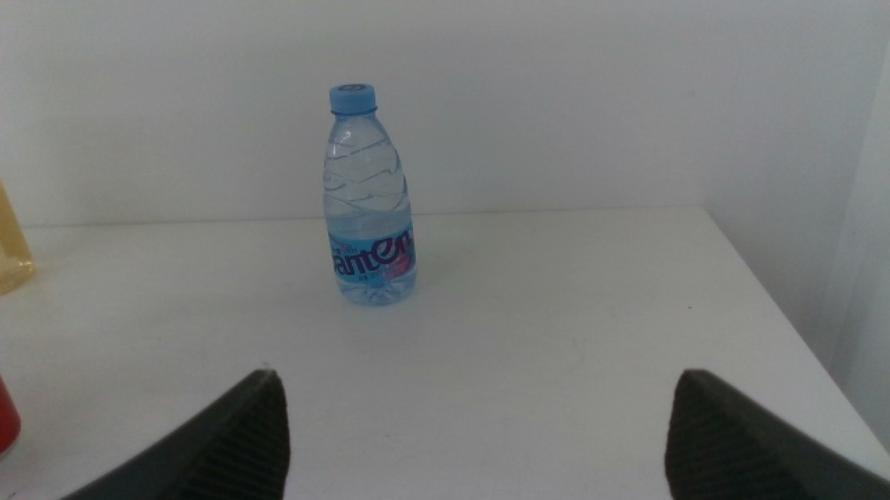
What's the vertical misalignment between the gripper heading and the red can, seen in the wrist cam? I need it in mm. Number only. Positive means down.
+150
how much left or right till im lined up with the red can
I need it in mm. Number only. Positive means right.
-259
